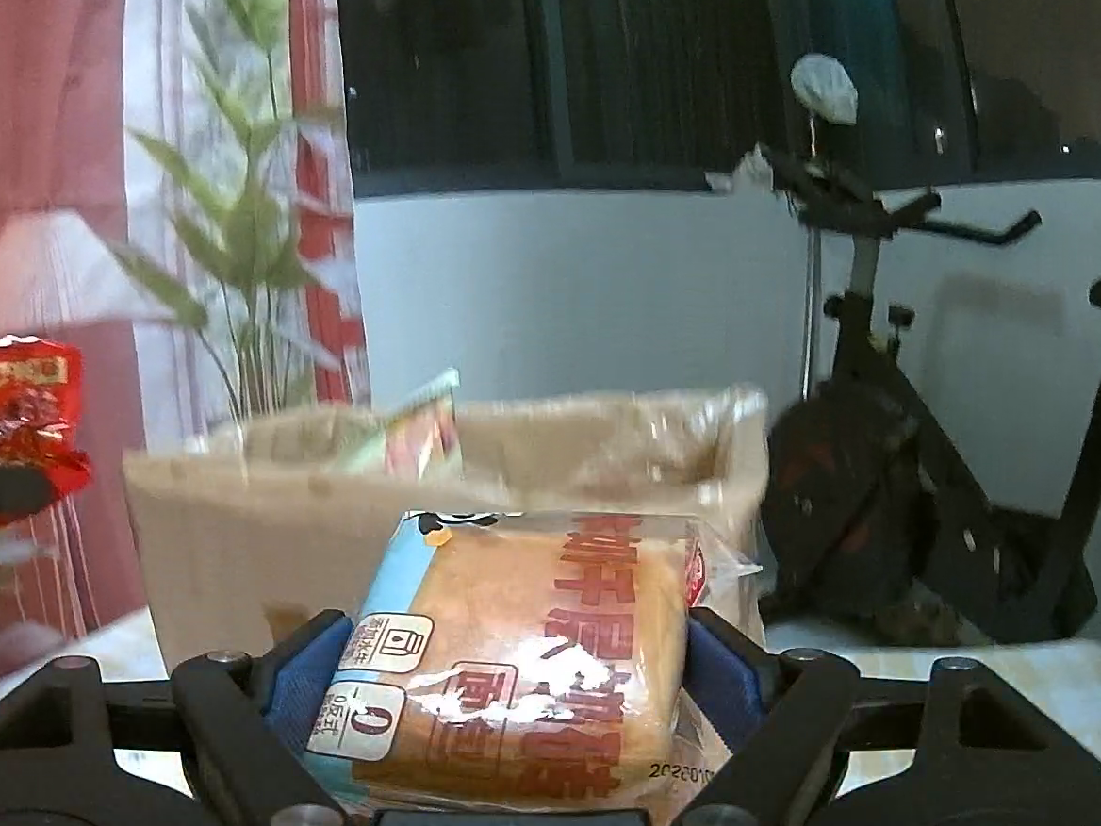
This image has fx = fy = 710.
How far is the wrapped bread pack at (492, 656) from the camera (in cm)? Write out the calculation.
Real span: about 5.7 cm
Edges: (343, 648), (684, 667)
Span in the image = sqrt((684 - 343)^2 + (667 - 648)^2) = 342 px
Depth = focal length * real span / span in the image = 710 * 5.7 / 342 = 11.8 cm
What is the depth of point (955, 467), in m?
1.058
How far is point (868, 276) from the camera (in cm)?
118.8
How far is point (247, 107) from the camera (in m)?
0.785
